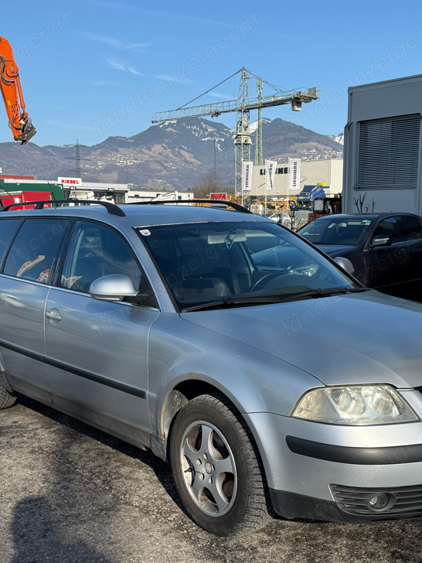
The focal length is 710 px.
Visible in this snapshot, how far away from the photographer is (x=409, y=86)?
1661 cm

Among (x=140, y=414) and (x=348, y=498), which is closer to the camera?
(x=348, y=498)

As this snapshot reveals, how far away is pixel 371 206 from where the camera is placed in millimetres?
17828

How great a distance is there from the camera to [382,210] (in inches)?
704

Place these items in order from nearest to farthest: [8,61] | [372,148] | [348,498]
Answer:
[348,498] → [372,148] → [8,61]

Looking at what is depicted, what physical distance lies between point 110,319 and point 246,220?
50.3 inches

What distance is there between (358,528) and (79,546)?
56.7 inches

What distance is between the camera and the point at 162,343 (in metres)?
3.81

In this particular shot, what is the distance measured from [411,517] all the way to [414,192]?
14.6 m

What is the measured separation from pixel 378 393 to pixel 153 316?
140 centimetres

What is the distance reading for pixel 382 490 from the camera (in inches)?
119

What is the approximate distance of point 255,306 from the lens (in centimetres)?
395

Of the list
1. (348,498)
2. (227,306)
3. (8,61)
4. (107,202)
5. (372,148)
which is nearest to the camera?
(348,498)

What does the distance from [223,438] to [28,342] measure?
7.17 ft

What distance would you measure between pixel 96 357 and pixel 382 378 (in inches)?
74.2

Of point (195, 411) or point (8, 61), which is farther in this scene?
point (8, 61)

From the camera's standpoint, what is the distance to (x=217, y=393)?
3.54 metres

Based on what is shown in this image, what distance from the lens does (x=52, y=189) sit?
64.4m

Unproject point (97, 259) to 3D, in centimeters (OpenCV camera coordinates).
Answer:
(-73, -14, 464)

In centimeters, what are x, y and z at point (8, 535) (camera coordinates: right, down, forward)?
(-105, 132, 369)

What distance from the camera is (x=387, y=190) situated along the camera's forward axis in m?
17.5

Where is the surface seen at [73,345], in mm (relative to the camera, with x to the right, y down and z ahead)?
(-871, 408, 4541)

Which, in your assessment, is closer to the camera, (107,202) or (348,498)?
(348,498)
